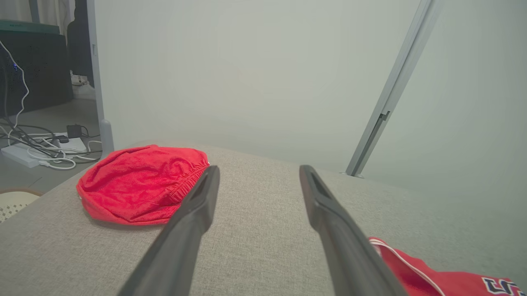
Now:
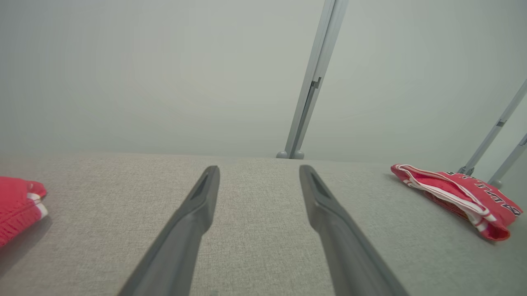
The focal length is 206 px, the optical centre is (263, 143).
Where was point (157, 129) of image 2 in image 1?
[245, 137]
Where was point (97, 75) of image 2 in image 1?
[214, 93]
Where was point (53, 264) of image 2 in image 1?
[217, 198]
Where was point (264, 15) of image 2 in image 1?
[345, 58]
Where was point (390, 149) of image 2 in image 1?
[459, 191]
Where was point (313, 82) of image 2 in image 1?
[381, 114]
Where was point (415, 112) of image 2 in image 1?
[490, 155]
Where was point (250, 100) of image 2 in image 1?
[321, 123]
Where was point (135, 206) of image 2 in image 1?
[252, 180]
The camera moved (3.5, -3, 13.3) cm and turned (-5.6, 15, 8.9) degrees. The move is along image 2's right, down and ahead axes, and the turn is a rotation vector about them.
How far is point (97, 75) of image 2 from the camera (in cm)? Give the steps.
Same point in image 1: (214, 93)
Lens distortion: too large to triangulate
Estimated depth: about 49.5 cm
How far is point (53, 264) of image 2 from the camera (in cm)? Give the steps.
Same point in image 1: (217, 198)
Lens distortion: too large to triangulate
Estimated depth: about 15.6 cm
